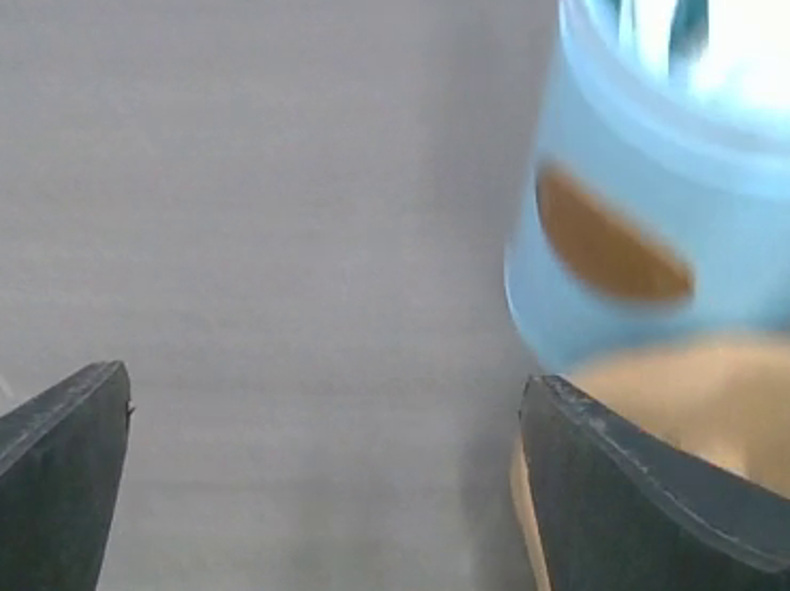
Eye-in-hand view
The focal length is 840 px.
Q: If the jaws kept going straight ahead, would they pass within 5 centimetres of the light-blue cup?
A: No
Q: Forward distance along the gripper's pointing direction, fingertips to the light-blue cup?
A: 6.6 centimetres
